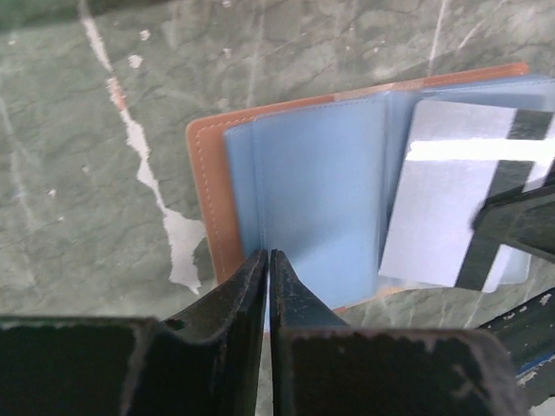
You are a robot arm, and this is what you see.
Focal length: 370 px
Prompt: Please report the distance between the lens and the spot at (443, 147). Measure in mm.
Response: 147 millimeters.

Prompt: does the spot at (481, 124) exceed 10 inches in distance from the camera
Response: No.

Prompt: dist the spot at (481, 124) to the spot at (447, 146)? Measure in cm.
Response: 1.4 centimeters.

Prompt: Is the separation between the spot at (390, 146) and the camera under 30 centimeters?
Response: Yes.

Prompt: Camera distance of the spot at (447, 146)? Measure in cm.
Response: 14.7 centimeters.

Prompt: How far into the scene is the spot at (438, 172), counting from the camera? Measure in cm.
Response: 15.1 centimeters.

